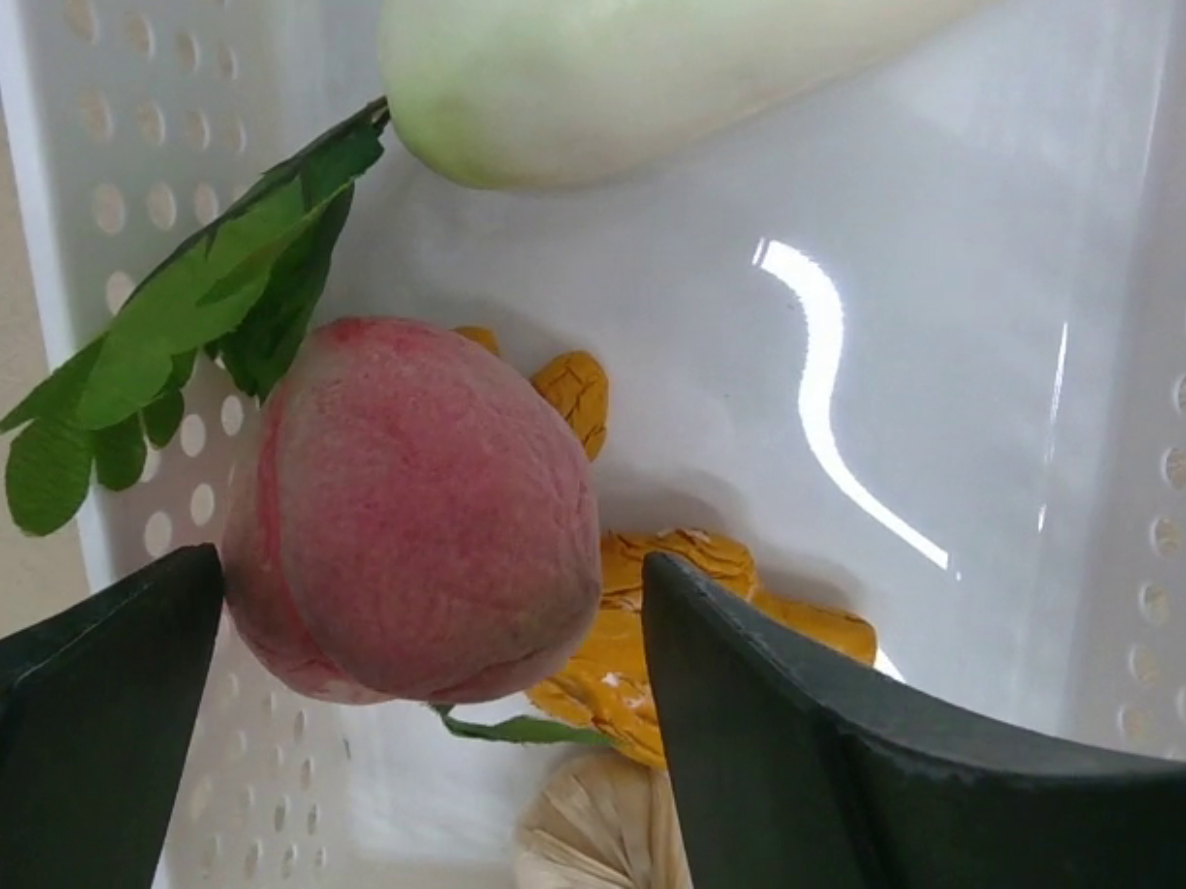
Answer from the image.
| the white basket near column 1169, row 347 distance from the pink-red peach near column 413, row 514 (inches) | 6.0 |
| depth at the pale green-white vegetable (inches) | 5.5 |
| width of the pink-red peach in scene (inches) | 2.5 |
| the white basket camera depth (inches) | 6.4 |
